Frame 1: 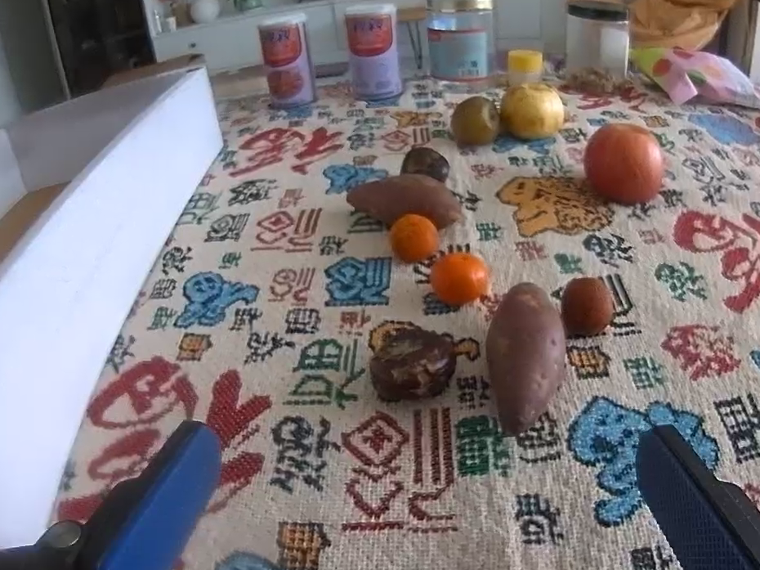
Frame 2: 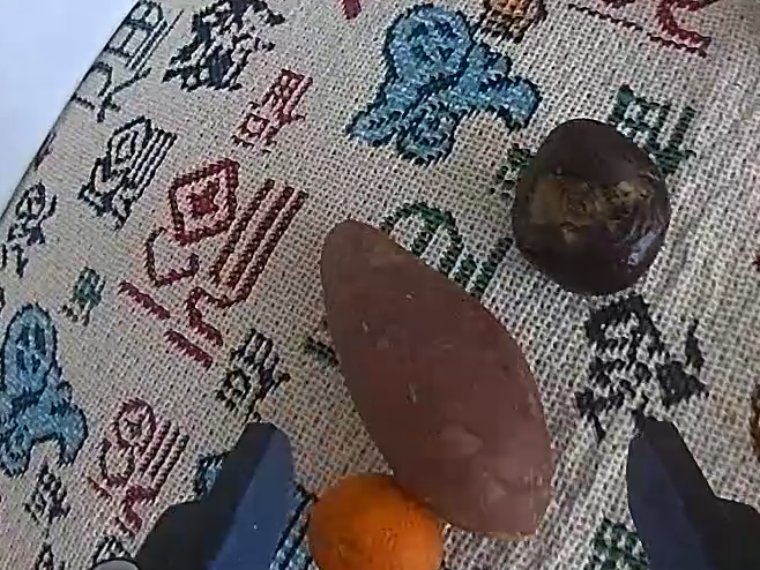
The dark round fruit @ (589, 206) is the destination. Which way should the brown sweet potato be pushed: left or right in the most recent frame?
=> right
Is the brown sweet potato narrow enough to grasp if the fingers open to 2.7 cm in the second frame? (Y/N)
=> N.
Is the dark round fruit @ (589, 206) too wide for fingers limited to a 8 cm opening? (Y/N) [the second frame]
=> N.
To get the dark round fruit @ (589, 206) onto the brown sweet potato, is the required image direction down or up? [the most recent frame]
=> down
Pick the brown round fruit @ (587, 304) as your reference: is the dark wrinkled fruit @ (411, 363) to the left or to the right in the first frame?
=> left
